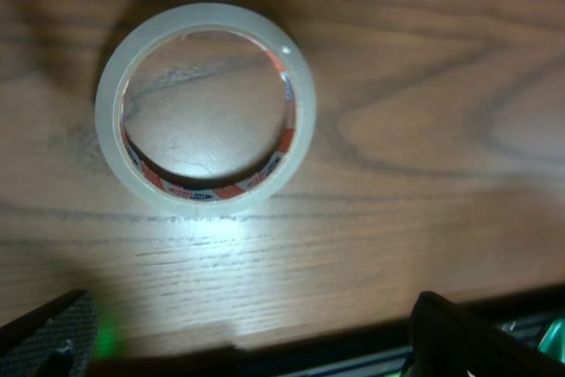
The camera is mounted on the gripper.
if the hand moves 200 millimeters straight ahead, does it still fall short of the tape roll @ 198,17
no

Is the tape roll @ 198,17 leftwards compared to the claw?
yes

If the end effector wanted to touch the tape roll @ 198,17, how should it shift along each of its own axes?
19 millimeters to the left / 74 millimeters up / 73 millimeters forward

